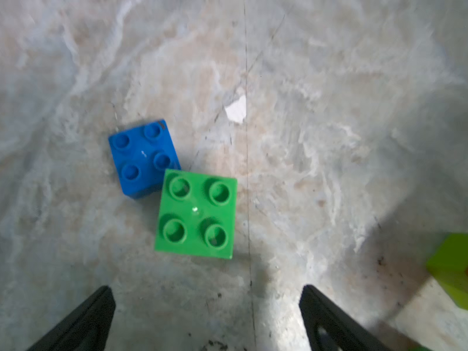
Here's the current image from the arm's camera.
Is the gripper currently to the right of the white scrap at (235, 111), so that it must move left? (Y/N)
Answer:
N.
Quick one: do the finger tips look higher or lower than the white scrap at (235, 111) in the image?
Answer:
The finger tips are lower in the image.
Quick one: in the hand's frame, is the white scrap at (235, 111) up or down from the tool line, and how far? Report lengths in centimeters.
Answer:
You'd move 6.5 centimeters up.
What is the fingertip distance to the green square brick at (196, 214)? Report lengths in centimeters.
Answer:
I estimate 3.8 centimeters.
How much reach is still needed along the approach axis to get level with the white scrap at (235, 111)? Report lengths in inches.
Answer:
Still 3.2 inches.
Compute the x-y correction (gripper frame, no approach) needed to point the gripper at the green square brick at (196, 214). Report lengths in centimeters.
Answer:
Go 0.5 centimeters left and 3.8 centimeters up.
